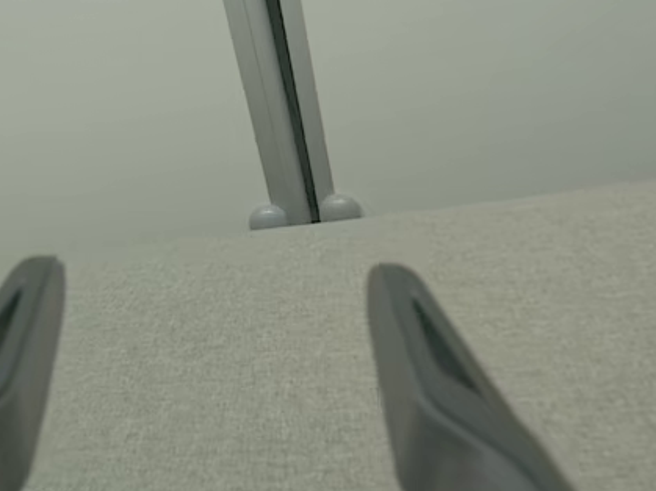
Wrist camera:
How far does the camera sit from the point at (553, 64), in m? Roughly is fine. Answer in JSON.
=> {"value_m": 0.67}
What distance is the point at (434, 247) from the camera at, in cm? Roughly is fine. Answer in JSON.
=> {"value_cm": 40}
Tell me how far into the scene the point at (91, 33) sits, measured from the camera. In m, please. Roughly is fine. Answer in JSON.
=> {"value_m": 0.67}
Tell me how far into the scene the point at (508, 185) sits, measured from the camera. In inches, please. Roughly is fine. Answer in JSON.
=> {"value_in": 29}
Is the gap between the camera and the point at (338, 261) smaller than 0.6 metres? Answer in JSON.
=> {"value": true}
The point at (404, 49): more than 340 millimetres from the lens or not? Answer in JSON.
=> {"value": true}
